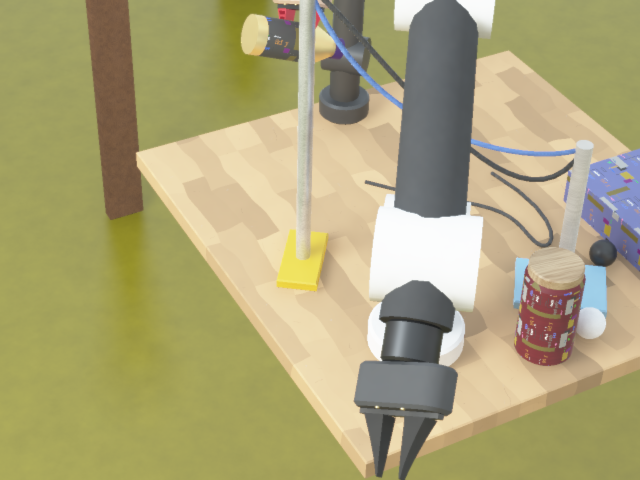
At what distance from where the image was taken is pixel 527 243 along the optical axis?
2013 mm

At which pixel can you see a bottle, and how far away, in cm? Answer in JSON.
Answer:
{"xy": [283, 39], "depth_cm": 182.7}

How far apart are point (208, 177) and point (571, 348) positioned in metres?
0.643

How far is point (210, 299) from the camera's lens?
10.183ft

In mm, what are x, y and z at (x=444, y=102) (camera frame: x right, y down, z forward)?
(130, -144, 1429)

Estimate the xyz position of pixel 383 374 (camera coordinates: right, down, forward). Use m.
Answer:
(0.064, 0.135, 1.377)

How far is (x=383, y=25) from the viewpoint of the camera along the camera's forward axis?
4.089m

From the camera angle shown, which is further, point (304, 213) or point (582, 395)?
point (582, 395)

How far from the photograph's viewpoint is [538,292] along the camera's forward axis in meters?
1.734

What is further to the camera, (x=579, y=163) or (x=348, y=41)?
(x=348, y=41)

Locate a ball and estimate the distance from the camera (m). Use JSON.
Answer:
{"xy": [590, 323], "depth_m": 1.826}

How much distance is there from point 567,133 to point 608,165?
0.182m

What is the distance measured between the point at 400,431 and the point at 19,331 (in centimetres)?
150.2

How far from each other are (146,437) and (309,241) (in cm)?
98.6

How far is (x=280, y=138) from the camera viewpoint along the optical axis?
2211 millimetres

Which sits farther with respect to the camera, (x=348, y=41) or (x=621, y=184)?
(x=348, y=41)

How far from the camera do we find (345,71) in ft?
7.202

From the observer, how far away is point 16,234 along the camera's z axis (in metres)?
3.272

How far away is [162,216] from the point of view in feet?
10.955
